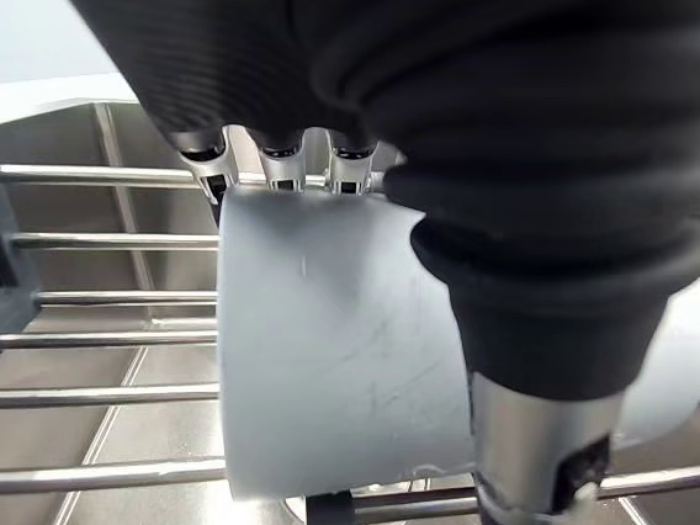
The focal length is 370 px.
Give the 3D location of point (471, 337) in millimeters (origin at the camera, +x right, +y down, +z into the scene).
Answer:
(22, 13, 67)

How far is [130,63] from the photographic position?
7.6 centimetres

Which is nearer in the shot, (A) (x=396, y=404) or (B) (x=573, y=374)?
(B) (x=573, y=374)

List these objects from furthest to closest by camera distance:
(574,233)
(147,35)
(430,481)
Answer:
(430,481)
(147,35)
(574,233)

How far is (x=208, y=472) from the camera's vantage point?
12.5 cm

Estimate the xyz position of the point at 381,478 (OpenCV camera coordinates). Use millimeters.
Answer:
(9, 63, 108)

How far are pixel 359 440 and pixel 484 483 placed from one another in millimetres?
37

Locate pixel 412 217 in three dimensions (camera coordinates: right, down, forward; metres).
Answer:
(0.018, -0.013, 0.108)

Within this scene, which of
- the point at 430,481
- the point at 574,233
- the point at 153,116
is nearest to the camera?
the point at 574,233

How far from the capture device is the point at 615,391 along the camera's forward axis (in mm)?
59

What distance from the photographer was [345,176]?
5.55 inches

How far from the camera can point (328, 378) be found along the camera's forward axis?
102 millimetres

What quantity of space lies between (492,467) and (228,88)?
0.09 meters

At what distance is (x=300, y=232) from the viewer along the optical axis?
109mm

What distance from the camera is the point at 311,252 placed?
0.11m

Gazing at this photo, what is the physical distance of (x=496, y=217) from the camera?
51 millimetres

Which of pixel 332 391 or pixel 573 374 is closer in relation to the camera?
pixel 573 374

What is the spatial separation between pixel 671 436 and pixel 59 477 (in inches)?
8.31

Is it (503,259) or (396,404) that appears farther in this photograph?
(396,404)

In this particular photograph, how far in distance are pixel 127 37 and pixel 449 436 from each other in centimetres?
12.2

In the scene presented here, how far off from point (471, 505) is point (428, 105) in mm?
111

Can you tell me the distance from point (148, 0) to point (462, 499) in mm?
139

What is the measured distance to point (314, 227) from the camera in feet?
0.36
